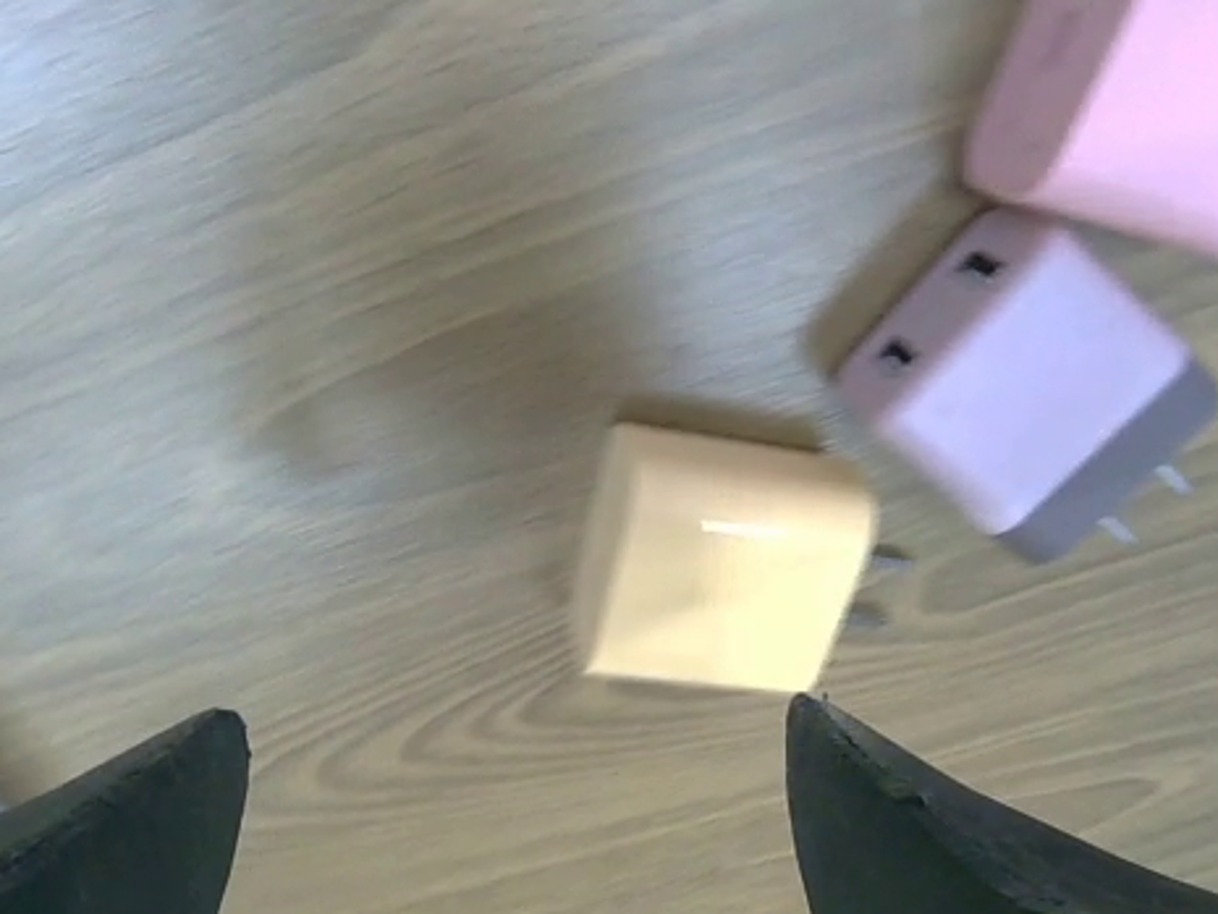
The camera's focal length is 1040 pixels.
(1) How wide does the plug at (x=1035, y=391) measure, in cm?
Solution: 5.0 centimeters, roughly.
